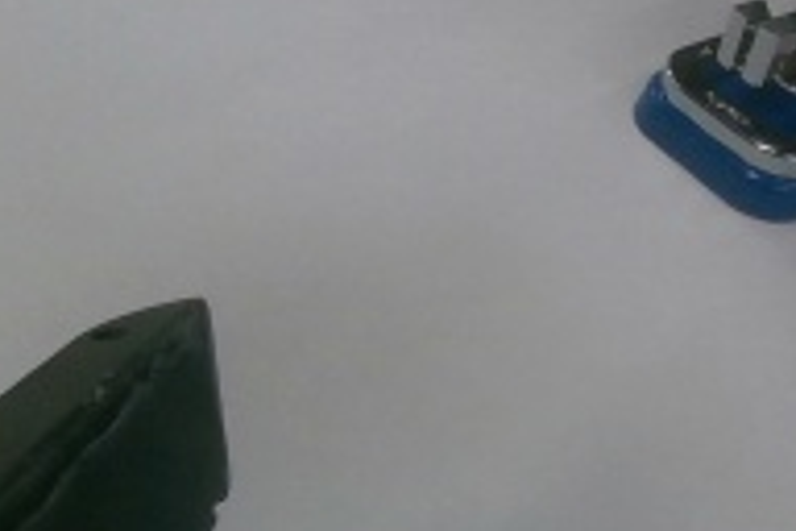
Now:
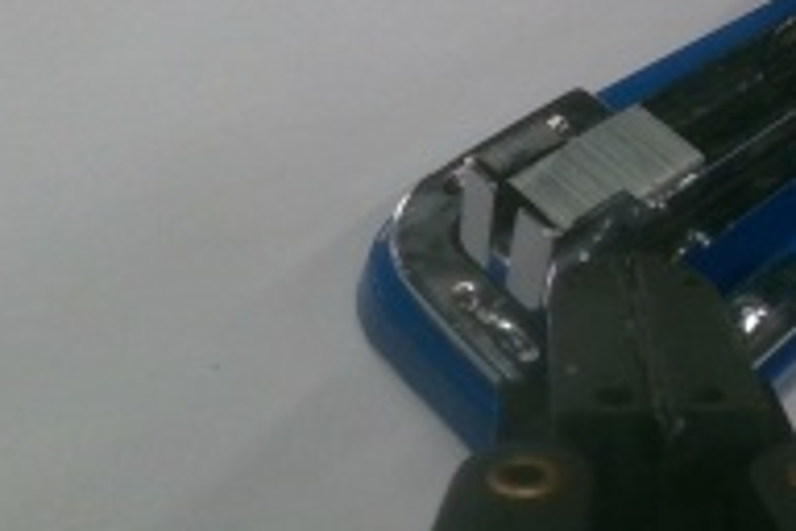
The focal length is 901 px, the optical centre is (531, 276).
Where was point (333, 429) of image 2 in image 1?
[629, 165]
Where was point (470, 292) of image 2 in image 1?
[710, 96]
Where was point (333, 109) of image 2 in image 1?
[607, 32]
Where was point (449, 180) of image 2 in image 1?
[698, 47]
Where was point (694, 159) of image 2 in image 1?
out of view
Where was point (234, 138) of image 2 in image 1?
[553, 38]
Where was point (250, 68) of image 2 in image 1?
[556, 7]
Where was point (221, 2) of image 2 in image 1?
out of view
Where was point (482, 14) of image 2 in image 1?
out of view
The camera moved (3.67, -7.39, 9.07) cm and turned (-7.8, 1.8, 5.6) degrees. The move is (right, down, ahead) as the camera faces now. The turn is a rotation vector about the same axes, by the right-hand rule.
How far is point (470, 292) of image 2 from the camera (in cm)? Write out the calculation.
Same point in image 1: (710, 96)
Lens distortion: small
Without the rotation = (710, 96) rotated by (7.8, -1.8, -5.6) degrees = (662, -50)
Disparity in y = -50 - 292 = -342 px
Pixels from centre = -50 - 276 = -326 px
Depth = (focal length * move down - pixels from centre * move ahead) / disparity = (901 * (-7.39) - (-326) * 9.07) / (-342) = (-6658.39 - (-2956.82)) / (-342) = -3701.57 / (-342) = 10.8 cm
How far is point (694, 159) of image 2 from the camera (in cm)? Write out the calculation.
Same point in image 1: out of view, so can't triangulate
Depth by eye: about 9.9 cm
